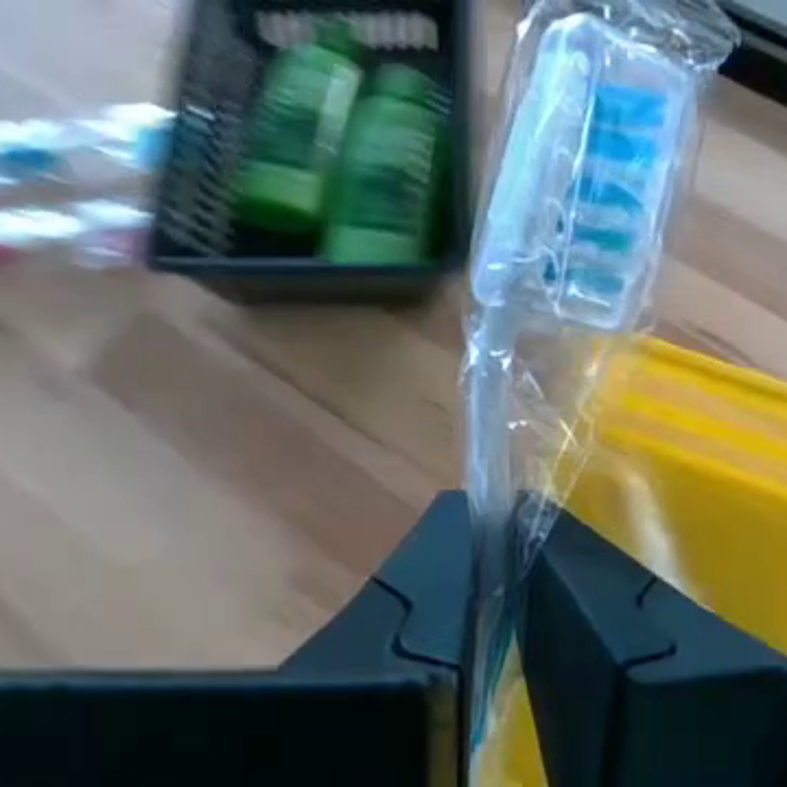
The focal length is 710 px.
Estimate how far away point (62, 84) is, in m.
0.328
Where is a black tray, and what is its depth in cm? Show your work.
Pixel: (259, 265)
Opposite edges: (169, 150), (471, 150)
Span in the image = 471 - 169 = 302 px
Real span: about 11.0 cm
Distance from the camera = focal length * real span / span in the image = 710 * 11.0 / 302 = 25.9 cm
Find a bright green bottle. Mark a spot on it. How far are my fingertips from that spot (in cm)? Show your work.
Where the fingertips would meet: at (501, 513), depth: about 10.9 cm
Bright green bottle: at (385, 182), depth: about 27.4 cm
Ahead = object depth - fingertip depth = 27.4 - 10.9 = 16.5 cm
Right of the fingertips: about -2.9 cm
Down from the fingertips: about -10.0 cm
Total distance = sqrt(ahead^2 + right^2 + down^2) = sqrt(16.5^2 + (-2.9)^2 + (-10.0)^2) = 19.5 cm
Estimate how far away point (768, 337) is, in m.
0.279
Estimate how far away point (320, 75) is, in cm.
29.4
